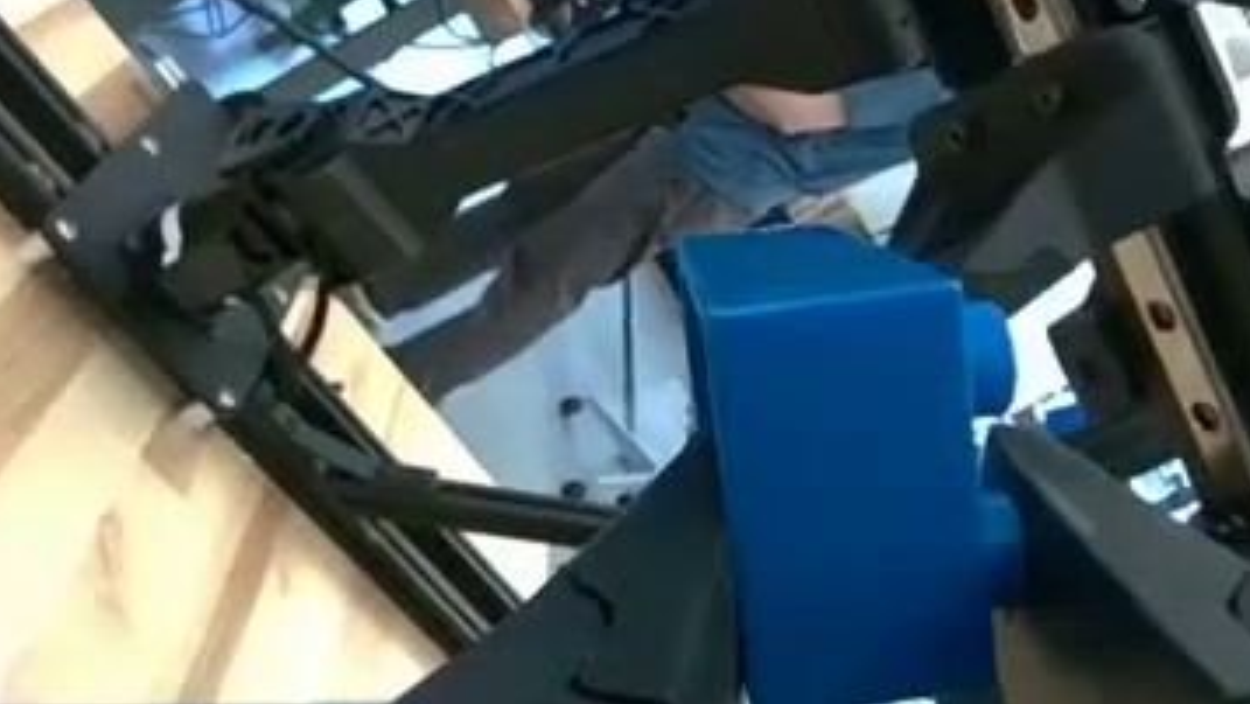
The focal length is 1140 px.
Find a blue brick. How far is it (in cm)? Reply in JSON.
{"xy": [838, 471], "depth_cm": 8.8}
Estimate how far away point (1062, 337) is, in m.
0.224
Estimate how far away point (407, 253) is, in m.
0.534
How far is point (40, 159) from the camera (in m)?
0.532
